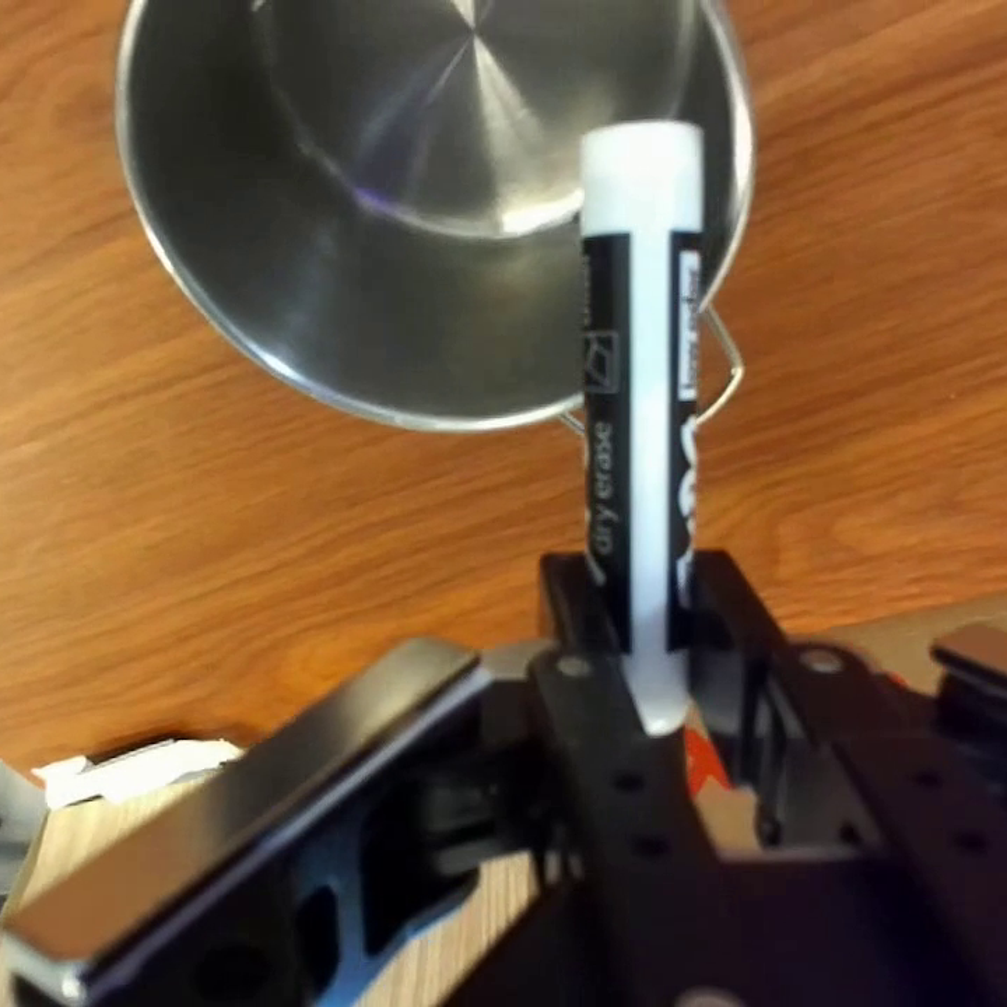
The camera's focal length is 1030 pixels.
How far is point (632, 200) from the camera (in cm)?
14.4
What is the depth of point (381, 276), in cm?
22.3
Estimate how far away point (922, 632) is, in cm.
29.5
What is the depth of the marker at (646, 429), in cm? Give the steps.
Actual size ≈ 1.6 cm
Opposite edges: (588, 429), (694, 429)
Size in pixels = 694 - 588 = 106 px
Depth = focal length * actual size / size in pixels = 1030 * 1.6 / 106 = 15.5 cm
